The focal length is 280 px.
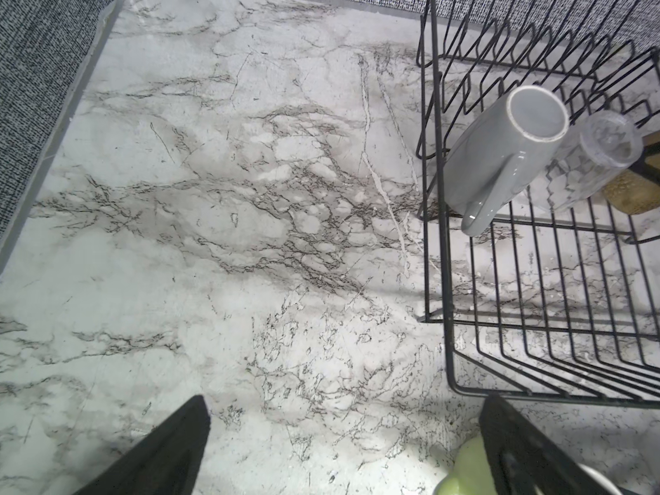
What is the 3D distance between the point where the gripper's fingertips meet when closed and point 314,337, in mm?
188

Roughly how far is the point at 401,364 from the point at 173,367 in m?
0.220

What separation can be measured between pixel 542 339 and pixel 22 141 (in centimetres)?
59.8

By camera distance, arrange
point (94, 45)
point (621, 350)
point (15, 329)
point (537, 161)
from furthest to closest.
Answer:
point (94, 45) → point (621, 350) → point (15, 329) → point (537, 161)

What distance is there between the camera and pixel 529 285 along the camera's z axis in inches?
11.99

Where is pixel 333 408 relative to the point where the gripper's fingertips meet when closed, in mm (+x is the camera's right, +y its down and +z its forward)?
(0, 91, 166)

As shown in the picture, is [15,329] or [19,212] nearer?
[15,329]

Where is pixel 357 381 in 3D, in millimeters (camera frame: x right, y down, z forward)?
(27, 124, 269)

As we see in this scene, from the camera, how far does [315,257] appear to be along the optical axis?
30.3 cm

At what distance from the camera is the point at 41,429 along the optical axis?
0.243m

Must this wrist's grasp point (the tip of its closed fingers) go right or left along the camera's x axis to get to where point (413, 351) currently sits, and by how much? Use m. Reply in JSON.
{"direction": "right", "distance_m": 0.083}

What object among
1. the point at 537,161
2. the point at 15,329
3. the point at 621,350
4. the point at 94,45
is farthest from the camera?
the point at 94,45

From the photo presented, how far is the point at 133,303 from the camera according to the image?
0.278 metres

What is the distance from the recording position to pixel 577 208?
33.8cm

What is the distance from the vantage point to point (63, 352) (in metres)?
0.262

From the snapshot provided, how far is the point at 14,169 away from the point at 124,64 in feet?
0.547

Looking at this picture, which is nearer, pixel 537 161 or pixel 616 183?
pixel 537 161

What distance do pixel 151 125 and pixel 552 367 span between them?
20.30 inches

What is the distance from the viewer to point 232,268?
0.294 m

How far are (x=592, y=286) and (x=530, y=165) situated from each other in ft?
0.648

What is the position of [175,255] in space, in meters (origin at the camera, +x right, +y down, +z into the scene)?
(-0.160, 0.008, 0.294)

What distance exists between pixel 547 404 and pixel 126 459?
354mm

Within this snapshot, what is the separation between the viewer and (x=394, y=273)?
302 mm

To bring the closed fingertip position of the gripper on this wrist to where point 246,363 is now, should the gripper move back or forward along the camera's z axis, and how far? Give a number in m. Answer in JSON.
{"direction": "forward", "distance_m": 0.174}

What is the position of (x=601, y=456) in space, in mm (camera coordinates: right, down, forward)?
(269, 194, 260)

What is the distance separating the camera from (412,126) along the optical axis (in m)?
0.363

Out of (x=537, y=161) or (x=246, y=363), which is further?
(x=246, y=363)
